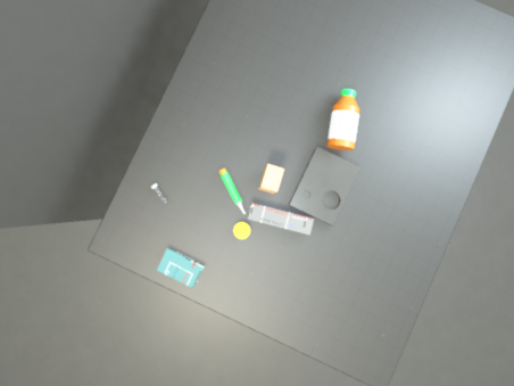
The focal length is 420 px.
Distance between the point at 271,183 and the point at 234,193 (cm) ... 12 cm
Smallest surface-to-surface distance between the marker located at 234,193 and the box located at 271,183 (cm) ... 4 cm
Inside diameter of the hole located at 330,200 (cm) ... 4 cm
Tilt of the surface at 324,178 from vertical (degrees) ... 90°
